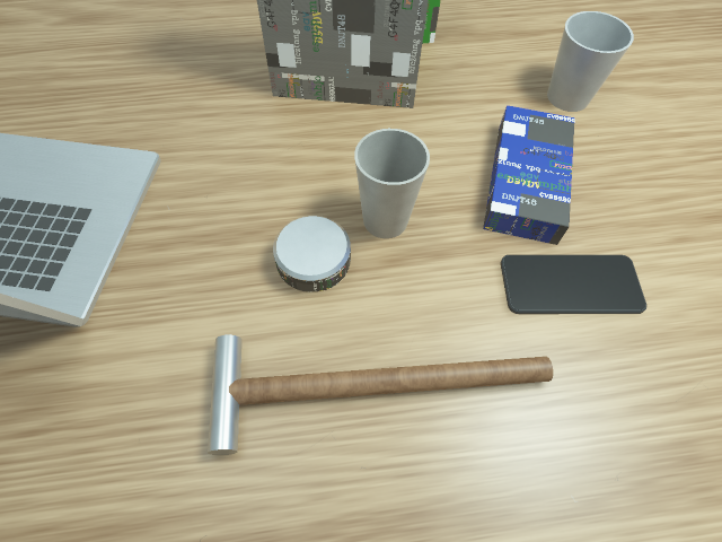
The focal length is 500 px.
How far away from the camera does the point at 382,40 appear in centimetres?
61.7

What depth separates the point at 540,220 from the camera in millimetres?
562

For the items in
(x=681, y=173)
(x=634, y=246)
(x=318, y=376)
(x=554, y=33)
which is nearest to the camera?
(x=318, y=376)

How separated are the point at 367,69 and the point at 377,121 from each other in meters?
0.069

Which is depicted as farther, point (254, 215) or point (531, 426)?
point (254, 215)

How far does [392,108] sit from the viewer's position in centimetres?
70.3

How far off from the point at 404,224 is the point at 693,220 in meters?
0.361

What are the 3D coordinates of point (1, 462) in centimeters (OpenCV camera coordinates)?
(-33.1, 17.6, 46.0)

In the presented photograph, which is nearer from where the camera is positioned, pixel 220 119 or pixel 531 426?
pixel 531 426

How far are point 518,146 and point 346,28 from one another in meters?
0.255

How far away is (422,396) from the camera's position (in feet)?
1.633

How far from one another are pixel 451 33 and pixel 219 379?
640 mm

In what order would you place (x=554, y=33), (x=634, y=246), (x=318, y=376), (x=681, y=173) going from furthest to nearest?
1. (x=554, y=33)
2. (x=681, y=173)
3. (x=634, y=246)
4. (x=318, y=376)

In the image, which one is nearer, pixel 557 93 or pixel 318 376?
pixel 318 376

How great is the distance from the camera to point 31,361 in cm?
50.9

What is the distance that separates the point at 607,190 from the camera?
0.636m

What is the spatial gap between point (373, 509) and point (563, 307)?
0.943 feet

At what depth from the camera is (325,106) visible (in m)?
0.703

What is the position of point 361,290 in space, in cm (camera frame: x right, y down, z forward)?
(0.1, 2.2, 55.7)

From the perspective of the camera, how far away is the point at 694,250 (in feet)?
1.943

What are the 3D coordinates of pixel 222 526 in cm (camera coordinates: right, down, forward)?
(-12.1, 22.4, 43.7)

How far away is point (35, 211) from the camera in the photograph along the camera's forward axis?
1.926 ft

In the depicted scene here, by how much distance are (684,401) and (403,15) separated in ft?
1.701
